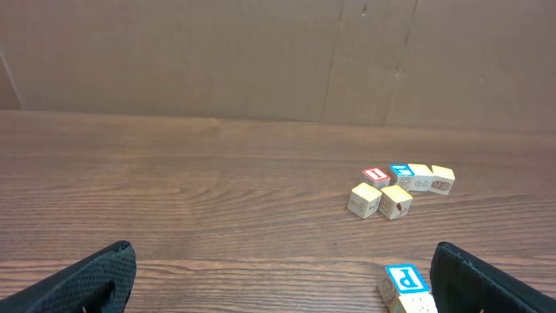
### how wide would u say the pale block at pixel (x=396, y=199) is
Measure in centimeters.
4.1 centimetres

